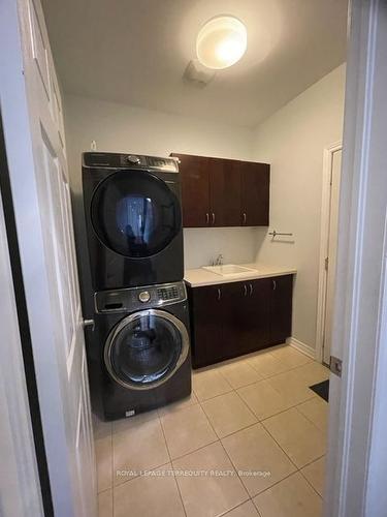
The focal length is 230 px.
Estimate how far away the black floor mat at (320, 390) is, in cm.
195.1
